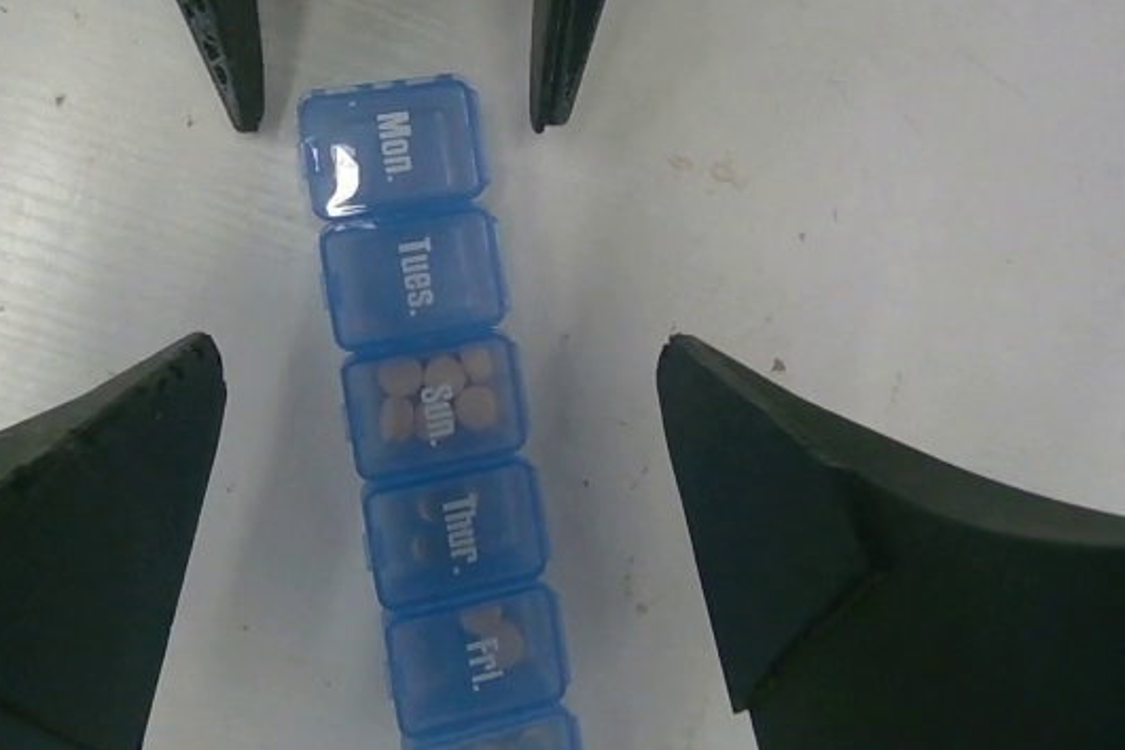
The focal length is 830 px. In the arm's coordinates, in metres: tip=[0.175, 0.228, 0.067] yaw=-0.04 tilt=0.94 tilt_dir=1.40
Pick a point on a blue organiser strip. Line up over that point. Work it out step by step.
Blue organiser strip: at (393, 155)
Spot straight below the gripper: (418, 343)
Gap right in the image: about -0.007 m
Gap up in the image: about 0.040 m
Image right, in the arm's axes = (cos(yaw), sin(yaw)) = (cos(-0.04), sin(-0.04)) = (0.999, -0.040)
Image up, in the arm's axes = (-sin(yaw), cos(yaw)) = (0.040, 0.999)
Move = gap right * image right + gap up * image up = -0.007 * (0.999, -0.040) + 0.040 * (0.040, 0.999) = (-0.005, 0.040) m
Goal = tip + move = (0.175, 0.228) + (-0.005, 0.040) = (0.170, 0.268) m
Distance to move = sqrt((-0.005)^2 + 0.040^2) = 0.040 m
Lined up before the move (within 0.02 m)? 0.040 >= 0.02, so no
